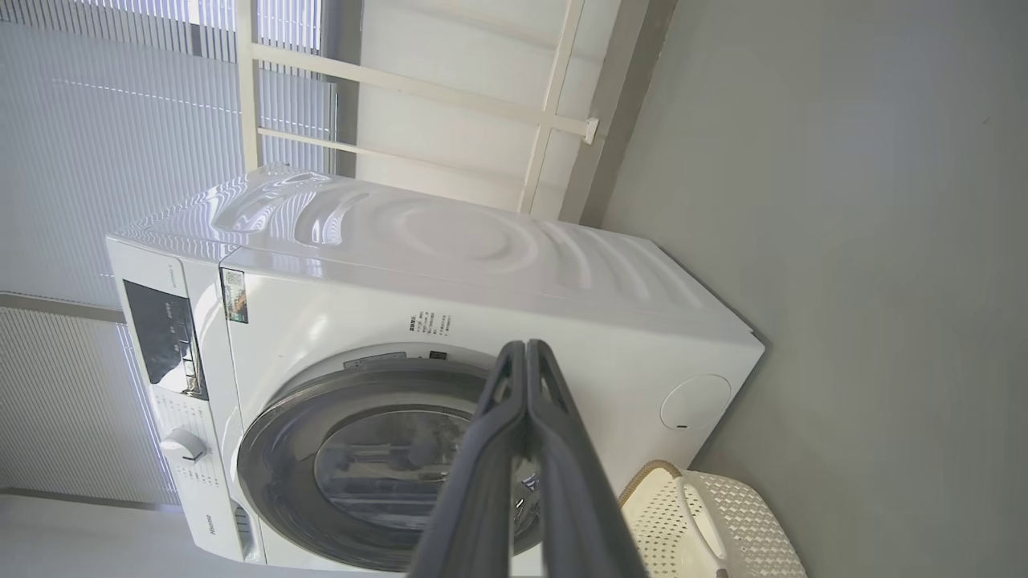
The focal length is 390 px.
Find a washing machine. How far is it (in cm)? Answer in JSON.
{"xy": [330, 294], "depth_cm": 39.6}
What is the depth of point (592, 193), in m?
1.042
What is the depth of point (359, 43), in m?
0.924
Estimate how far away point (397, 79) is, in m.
0.922
